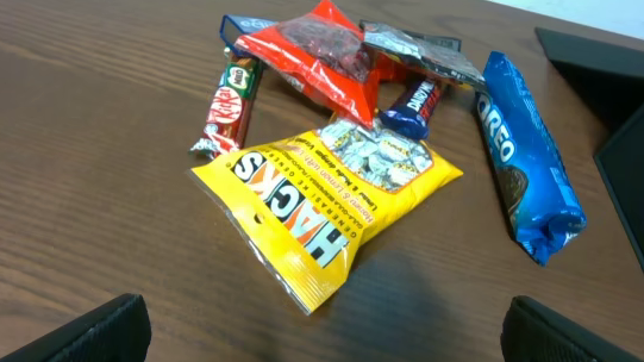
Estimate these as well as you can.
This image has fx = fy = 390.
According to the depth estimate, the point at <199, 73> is 13.4 inches from the camera.
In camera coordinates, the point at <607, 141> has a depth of 13.3 inches.
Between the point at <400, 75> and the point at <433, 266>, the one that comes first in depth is the point at <433, 266>.
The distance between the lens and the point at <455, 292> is 9.5 inches.
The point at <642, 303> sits 10.0 inches from the camera.
